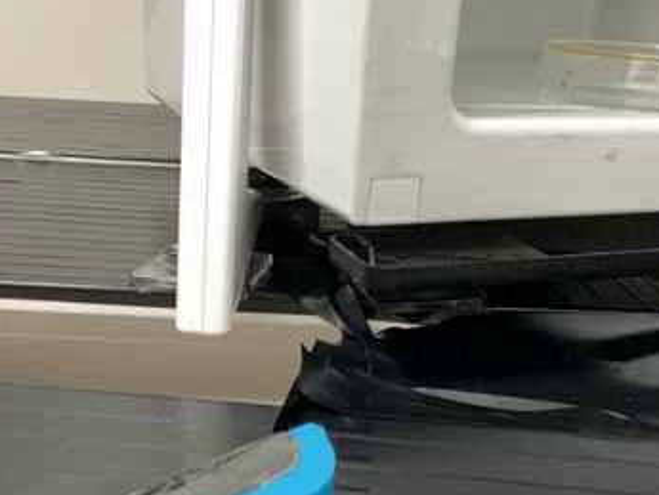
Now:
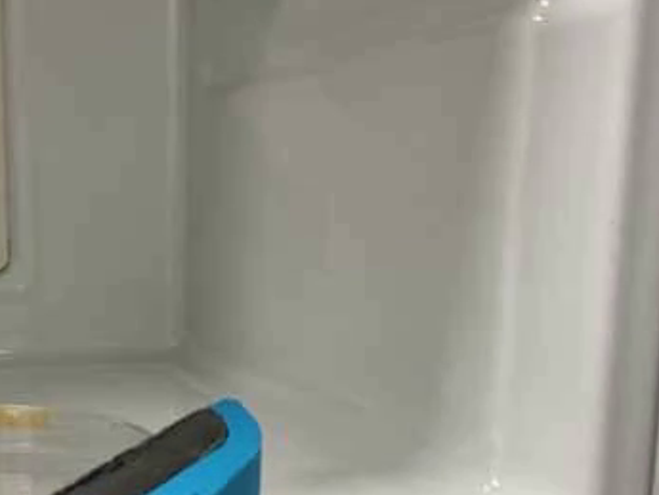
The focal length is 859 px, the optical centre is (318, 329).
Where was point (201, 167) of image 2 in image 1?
out of view
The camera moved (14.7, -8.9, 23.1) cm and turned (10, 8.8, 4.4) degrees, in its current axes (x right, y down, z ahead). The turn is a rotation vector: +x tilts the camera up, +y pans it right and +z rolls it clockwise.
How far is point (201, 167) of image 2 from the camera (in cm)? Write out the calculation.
In image 1: out of view, so can't triangulate
Depth by eye ≈ 37.5 cm
